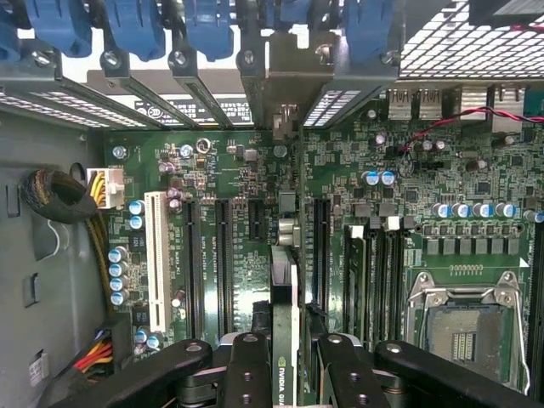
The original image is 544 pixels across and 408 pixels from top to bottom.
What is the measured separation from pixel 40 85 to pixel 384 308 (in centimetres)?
21.2

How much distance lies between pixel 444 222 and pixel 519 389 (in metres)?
0.13

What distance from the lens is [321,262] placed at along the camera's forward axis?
0.21m

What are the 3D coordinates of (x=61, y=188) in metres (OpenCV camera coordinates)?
(-0.102, -0.010, 0.162)

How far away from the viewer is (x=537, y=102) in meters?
0.20

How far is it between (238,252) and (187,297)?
0.04 m

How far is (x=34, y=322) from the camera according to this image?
0.16 meters

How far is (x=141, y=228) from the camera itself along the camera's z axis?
0.689 feet

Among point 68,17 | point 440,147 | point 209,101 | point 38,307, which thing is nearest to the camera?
point 68,17

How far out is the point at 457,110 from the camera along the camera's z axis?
184 millimetres

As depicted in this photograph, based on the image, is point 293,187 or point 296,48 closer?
point 296,48

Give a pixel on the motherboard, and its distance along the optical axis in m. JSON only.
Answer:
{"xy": [246, 246], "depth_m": 0.215}

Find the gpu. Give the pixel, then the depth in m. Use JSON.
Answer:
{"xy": [285, 297], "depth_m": 0.129}

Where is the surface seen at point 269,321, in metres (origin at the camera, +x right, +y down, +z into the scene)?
(-0.001, 0.044, 0.129)

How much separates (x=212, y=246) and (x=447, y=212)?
0.491 feet

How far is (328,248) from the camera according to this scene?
211 mm

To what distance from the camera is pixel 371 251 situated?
213 mm

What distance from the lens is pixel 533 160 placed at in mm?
211

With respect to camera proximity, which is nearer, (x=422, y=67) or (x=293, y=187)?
(x=422, y=67)
